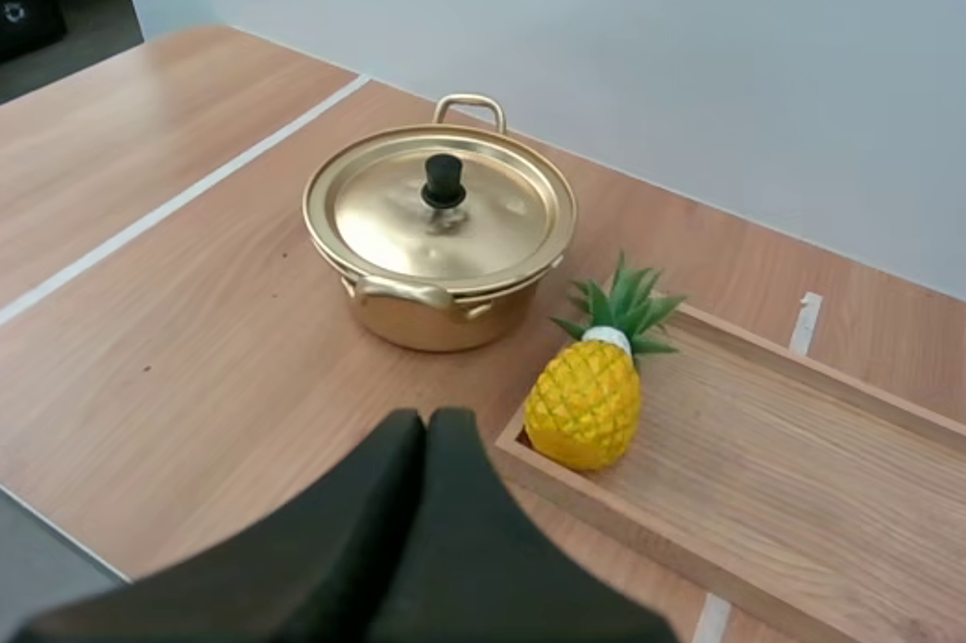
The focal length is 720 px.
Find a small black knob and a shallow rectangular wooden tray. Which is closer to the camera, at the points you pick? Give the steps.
Small black knob: at (446, 181), depth ≈ 43.2 cm
Shallow rectangular wooden tray: at (802, 488), depth ≈ 39.1 cm
Compare the depths: 39.1 < 43.2
Closer: shallow rectangular wooden tray
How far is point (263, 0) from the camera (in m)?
0.715
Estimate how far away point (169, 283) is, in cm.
47.8
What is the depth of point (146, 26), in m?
0.830
